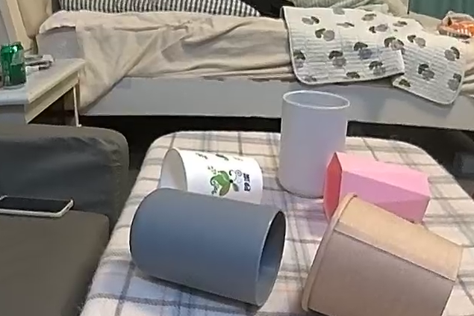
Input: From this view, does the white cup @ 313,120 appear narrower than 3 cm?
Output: no
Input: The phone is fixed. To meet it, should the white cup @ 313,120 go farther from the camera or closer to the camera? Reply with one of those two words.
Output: farther
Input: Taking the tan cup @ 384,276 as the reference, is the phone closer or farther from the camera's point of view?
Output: farther
